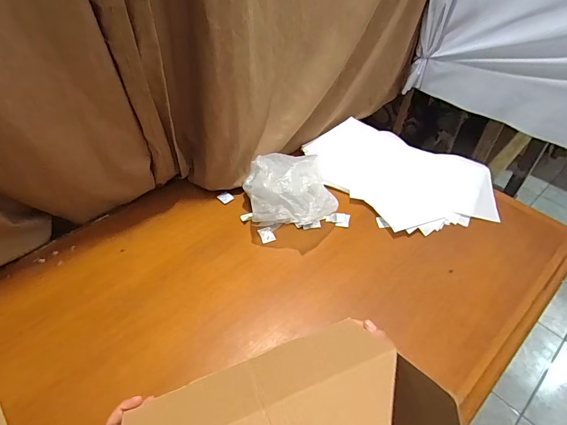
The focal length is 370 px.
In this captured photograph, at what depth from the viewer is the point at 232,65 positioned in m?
0.681

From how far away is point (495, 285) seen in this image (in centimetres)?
71.4

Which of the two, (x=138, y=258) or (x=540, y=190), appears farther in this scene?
(x=540, y=190)

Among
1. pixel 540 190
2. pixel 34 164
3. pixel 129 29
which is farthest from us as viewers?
pixel 540 190

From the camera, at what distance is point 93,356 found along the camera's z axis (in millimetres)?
599

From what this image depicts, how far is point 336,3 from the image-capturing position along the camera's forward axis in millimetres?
824

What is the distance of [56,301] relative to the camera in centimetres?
67.2

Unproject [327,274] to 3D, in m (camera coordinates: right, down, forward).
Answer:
(0.088, 0.125, 0.734)

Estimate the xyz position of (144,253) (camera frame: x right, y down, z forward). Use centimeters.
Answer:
(-29.0, 8.6, 76.0)

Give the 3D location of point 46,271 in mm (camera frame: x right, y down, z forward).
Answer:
(-471, 117, 717)

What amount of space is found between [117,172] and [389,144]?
0.687 metres

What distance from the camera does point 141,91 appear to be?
0.653 meters

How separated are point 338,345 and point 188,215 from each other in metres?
0.544

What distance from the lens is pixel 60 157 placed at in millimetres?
657

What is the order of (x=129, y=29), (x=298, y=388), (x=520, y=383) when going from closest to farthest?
(x=298, y=388) < (x=129, y=29) < (x=520, y=383)

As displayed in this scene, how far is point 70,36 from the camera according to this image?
0.554m

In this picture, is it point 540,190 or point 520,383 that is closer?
point 520,383

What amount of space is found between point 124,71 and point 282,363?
539 mm

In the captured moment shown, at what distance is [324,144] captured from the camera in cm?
105.2

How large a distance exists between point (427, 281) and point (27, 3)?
78.9 cm

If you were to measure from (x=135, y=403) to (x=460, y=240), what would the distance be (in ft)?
2.248

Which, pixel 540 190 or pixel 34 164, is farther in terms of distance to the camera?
pixel 540 190

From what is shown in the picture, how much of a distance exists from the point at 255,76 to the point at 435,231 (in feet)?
1.647
